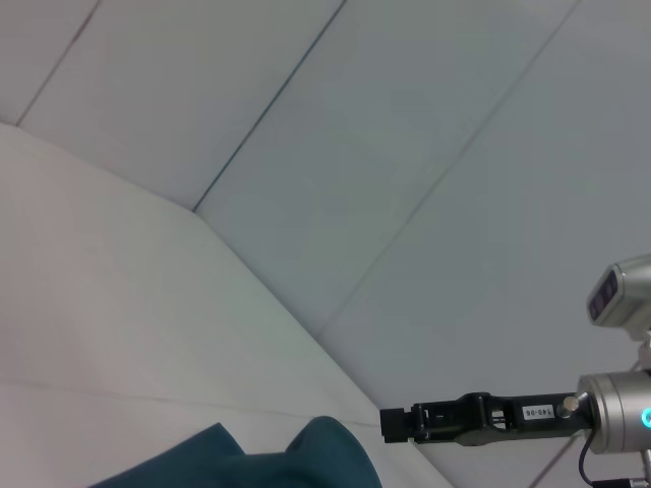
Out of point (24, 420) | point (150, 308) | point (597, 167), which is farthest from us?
point (597, 167)

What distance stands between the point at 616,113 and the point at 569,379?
35.9cm

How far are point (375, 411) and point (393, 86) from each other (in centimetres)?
52.4

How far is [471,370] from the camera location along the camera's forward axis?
859mm

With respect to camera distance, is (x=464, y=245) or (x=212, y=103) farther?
(x=212, y=103)

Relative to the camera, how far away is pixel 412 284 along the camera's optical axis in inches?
36.92

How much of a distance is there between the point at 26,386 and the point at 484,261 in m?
0.644

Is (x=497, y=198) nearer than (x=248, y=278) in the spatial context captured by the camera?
Yes

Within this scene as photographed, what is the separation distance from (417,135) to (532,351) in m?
0.378

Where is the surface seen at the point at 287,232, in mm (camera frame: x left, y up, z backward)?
(55, 28, -1085)

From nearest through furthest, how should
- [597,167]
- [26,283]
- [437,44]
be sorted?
[26,283] → [597,167] → [437,44]

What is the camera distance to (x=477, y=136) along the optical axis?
935mm

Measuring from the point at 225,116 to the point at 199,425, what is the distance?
715mm

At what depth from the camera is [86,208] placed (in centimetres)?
79.5

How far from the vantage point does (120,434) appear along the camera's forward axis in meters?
0.432

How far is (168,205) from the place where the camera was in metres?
1.102

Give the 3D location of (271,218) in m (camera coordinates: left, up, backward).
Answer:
(0.085, 0.054, -1.111)

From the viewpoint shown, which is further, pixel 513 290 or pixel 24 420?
pixel 513 290

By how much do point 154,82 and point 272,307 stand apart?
403 mm

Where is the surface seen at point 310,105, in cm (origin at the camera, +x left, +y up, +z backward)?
(1.4, 25.8, -111.8)

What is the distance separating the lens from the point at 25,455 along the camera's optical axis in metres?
0.354

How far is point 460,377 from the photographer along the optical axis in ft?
2.836

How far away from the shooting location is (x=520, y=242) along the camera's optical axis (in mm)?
865
